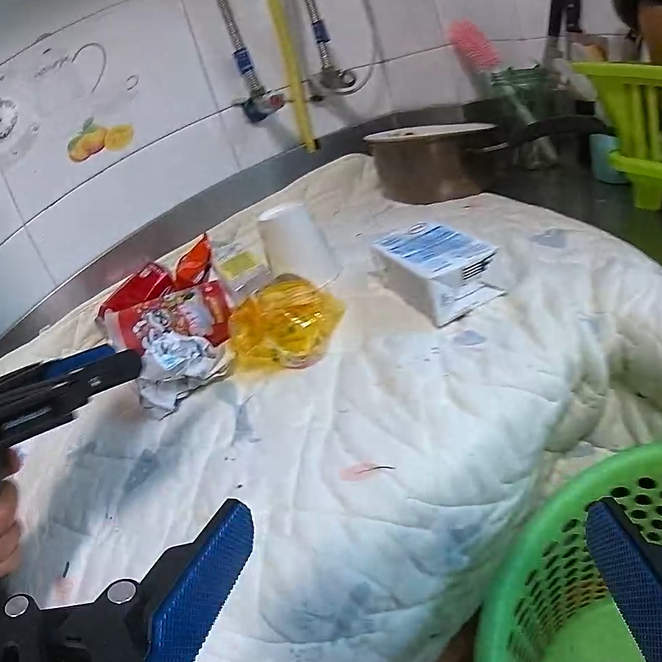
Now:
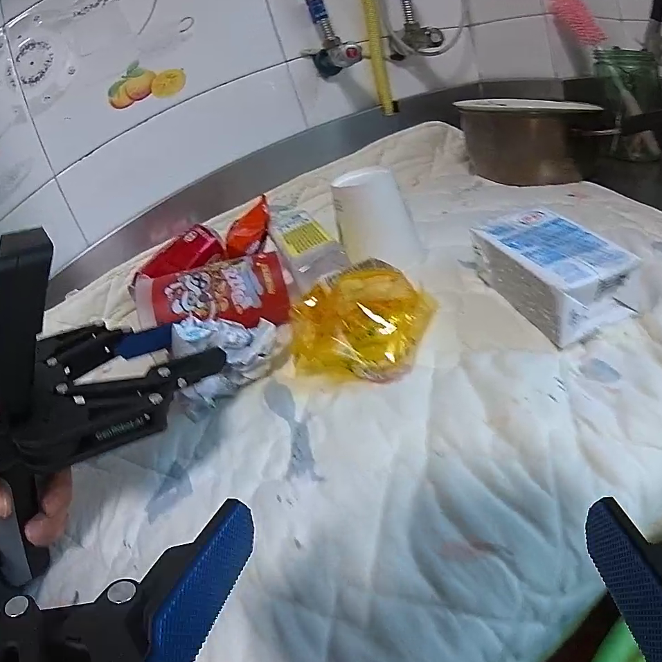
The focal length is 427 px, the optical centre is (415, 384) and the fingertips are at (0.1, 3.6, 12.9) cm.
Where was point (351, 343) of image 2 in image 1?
[276, 340]
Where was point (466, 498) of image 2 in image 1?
[361, 437]
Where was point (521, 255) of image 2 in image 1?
[402, 258]
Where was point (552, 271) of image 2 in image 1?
[424, 265]
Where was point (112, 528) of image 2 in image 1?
[96, 507]
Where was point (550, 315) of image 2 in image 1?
[427, 301]
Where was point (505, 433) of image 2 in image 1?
[390, 389]
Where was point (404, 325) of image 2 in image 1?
[316, 323]
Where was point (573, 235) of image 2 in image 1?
[448, 237]
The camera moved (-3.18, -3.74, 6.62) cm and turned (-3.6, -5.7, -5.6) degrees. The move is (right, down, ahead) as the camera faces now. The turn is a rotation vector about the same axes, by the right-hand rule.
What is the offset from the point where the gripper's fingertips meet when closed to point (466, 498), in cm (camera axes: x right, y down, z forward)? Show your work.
Match in image 1: (361, 437)
Lens distortion: small
With the camera's turn undone = (361, 437) rotated by (3.6, 5.7, 5.6) degrees = (400, 406)
Parallax in y = 406 - 498 = -92 px
Pixels from centre = 406 - 384 = 22 px
Depth = (focal length × move down - pixels from centre × move ahead) / parallax = (427 × (-3.74) - 22 × 6.62) / (-92) = (-1596.98 - 145.64) / (-92) = -1742.62 / (-92) = 18.9 cm
Right of the camera = (x - centre x) × depth / focal length = (466 - 415) × 18.9 / 427 = 2.3 cm
Down from the camera = (y - centre y) × depth / focal length = (498 - 384) × 18.9 / 427 = 5.0 cm
Offset = (right, down, depth) - fingertips = (2.3, 5.0, 18.9) - (0.1, 3.6, 12.9) = (2.2, 1.4, 6.0) cm
Between the fingers? no
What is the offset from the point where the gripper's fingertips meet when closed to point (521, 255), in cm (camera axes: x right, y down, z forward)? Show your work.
Match in image 1: (402, 258)
Lens distortion: too large to triangulate
Depth ≈ 24.4 cm
Right of the camera ≈ 6.4 cm
Down from the camera ≈ -7.8 cm
Offset = (right, down, depth) - fingertips = (6.4, -7.8, 24.4) - (0.1, 3.6, 12.9) = (6.3, -11.4, 11.5) cm
Between the fingers? no
